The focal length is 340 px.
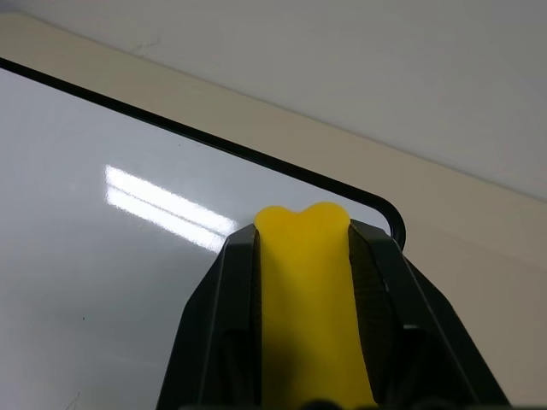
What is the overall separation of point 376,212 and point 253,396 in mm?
81

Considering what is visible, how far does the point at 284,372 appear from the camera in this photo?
83 mm

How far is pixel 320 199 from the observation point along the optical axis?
12.8 centimetres

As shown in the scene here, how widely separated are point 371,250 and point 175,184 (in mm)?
84

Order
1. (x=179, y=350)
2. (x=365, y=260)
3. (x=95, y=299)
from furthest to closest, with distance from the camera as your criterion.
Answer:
(x=95, y=299) → (x=365, y=260) → (x=179, y=350)

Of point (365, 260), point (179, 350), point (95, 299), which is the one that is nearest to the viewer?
point (179, 350)

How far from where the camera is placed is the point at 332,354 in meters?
0.084

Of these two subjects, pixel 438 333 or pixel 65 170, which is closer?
pixel 438 333

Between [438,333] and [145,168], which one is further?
[145,168]

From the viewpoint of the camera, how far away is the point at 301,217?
99 mm

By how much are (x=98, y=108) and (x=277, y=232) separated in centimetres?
10.1

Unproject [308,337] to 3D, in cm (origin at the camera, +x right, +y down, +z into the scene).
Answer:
(1.0, 3.4, 8.6)

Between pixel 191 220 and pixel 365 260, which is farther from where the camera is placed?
pixel 191 220

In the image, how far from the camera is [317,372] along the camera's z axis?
0.083m

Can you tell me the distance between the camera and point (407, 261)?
2.88 inches

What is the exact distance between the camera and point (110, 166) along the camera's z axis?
13.6 cm

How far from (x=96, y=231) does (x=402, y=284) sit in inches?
4.43

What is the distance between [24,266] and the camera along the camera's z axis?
12.6cm

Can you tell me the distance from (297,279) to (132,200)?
7.7 cm

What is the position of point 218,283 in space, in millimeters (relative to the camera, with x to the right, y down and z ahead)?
(-10, 16, 70)

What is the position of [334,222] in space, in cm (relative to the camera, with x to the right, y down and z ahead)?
(1.9, 0.5, 9.7)

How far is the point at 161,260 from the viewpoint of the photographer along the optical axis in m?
0.126
